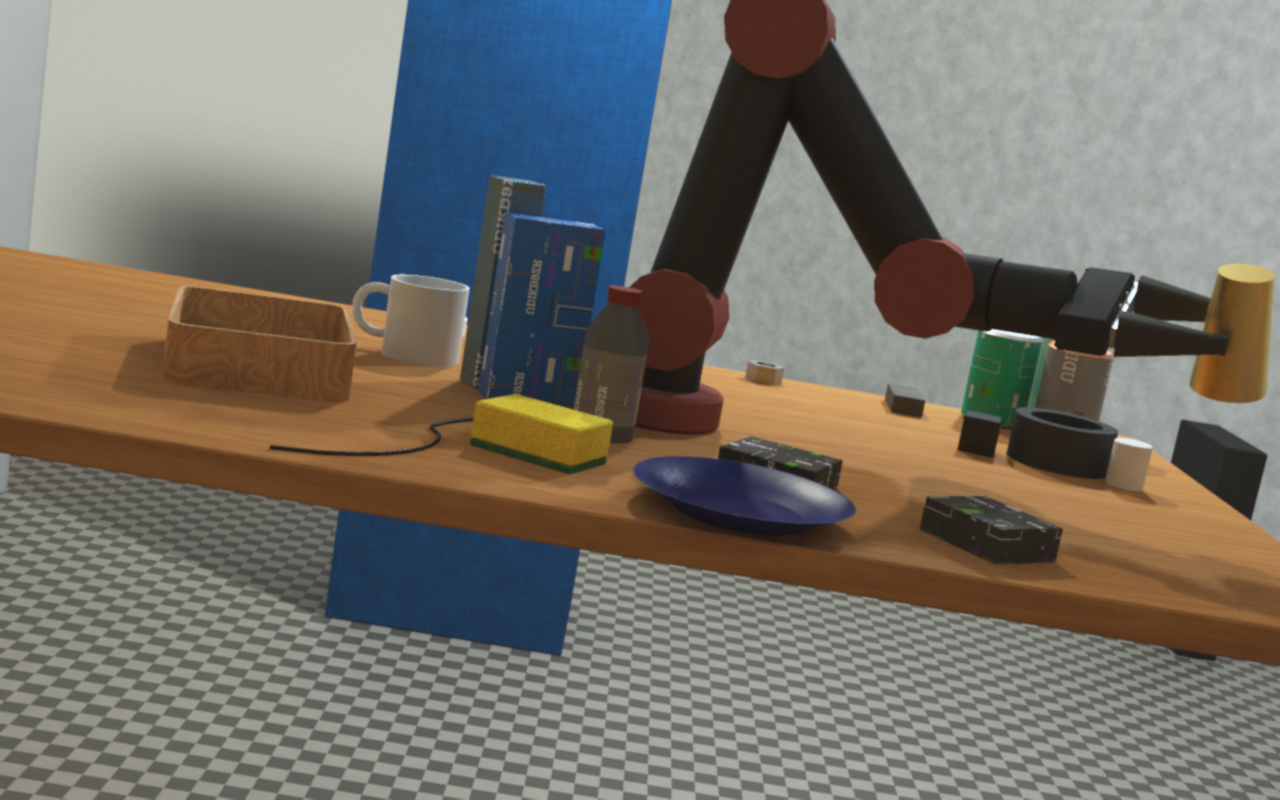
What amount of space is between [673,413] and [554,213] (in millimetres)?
1469

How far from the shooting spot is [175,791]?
7.392ft

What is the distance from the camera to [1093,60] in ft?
16.852

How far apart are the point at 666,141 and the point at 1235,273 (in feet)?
17.241

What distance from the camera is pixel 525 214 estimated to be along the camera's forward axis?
1.495 m

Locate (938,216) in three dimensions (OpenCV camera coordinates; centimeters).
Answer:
(107.6, -66.1, 557.6)

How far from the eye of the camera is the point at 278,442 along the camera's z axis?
119.4 cm

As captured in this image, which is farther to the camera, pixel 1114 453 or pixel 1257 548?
pixel 1114 453

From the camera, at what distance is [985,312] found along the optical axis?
1.465 meters

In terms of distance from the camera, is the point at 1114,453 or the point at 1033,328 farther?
the point at 1114,453

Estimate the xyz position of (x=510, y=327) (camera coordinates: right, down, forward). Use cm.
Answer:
(-12.2, -6.9, 146.2)

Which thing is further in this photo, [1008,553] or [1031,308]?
[1031,308]

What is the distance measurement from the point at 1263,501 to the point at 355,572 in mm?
3031

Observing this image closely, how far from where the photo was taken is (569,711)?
9.127 feet

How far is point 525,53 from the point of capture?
2.818 meters

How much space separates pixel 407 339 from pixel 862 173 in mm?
491

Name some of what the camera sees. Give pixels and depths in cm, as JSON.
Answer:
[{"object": "mug", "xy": [418, 319], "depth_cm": 158.1}]

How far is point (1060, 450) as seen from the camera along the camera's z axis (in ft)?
5.210
